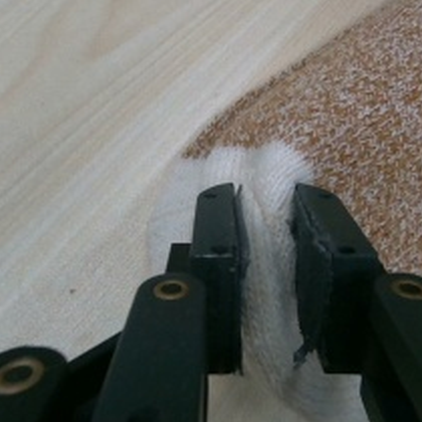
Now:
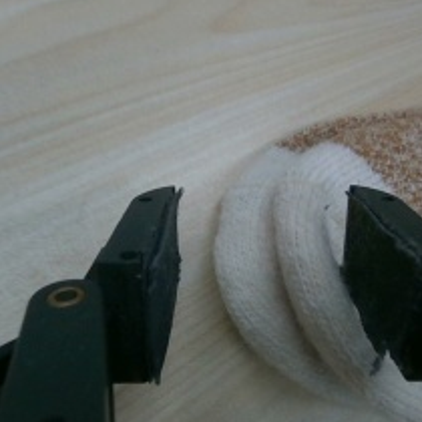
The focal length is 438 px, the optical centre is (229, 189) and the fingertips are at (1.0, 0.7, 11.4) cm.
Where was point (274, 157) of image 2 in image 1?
[180, 174]
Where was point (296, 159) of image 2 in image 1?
[201, 169]
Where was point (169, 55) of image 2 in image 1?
[57, 103]
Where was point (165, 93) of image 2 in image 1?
[65, 143]
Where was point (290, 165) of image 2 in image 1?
[196, 179]
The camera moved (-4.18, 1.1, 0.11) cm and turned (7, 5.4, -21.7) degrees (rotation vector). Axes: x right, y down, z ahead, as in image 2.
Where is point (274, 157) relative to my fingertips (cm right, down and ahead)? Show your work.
Same point in image 1: (180, 174)
Lens distortion: small
With the camera's turn undone = (180, 174) rotated by (-7, -5.4, 21.7) degrees = (138, 201)
Disparity in x = 138 - 274 = -136 px
Pixels from centre = 138 - 229 = -91 px
Depth = (focal length × move right - pixels from centre × move ahead) / disparity = (438 × (-4.18) - (-91) × 0.11) / (-136) = (-1830.84 - (-10.01)) / (-136) = -1820.83 / (-136) = 13.4 cm
Right of the camera = (x - centre x) × depth / focal length = (274 - 229) × 13.4 / 438 = 1.4 cm
Down from the camera = (y - centre y) × depth / focal length = (157 - 189) × 13.4 / 438 = -1.0 cm
Offset = (right, down, depth) - fingertips = (1.4, -1.0, 13.4) - (1.0, 0.7, 11.4) = (0.4, -1.7, 2.0) cm
Between the fingers? no
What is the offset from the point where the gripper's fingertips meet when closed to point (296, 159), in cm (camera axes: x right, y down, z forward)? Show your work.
Same point in image 1: (201, 169)
Lens distortion: small
With the camera's turn undone = (201, 169) rotated by (-7, -5.4, 21.7) degrees = (160, 205)
Disparity in x = 160 - 296 = -136 px
Pixels from centre = 160 - 229 = -69 px
Depth = (focal length × move right - pixels from centre × move ahead) / disparity = (438 × (-4.18) - (-69) × 0.11) / (-136) = (-1830.84 - (-7.59)) / (-136) = -1823.25 / (-136) = 13.4 cm
Right of the camera = (x - centre x) × depth / focal length = (296 - 229) × 13.4 / 438 = 2.0 cm
Down from the camera = (y - centre y) × depth / focal length = (159 - 189) × 13.4 / 438 = -0.9 cm
Offset = (right, down, depth) - fingertips = (2.0, -0.9, 13.4) - (1.0, 0.7, 11.4) = (1.0, -1.6, 2.0) cm
Between the fingers? no
